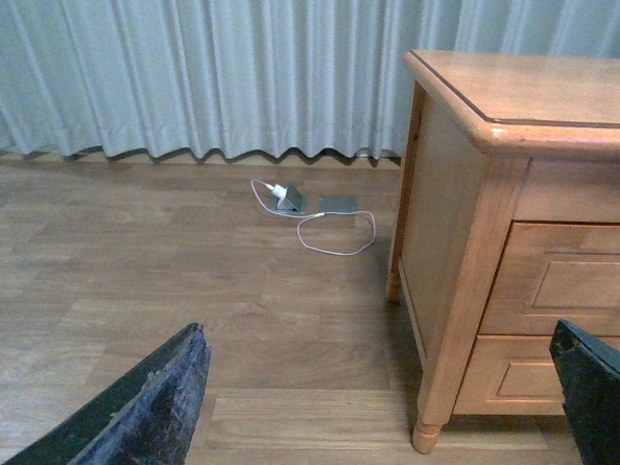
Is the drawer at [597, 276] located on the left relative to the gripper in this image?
No
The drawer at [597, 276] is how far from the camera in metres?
0.431 m
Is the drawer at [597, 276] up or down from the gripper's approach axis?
Down
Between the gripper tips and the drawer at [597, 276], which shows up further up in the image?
The drawer at [597, 276]
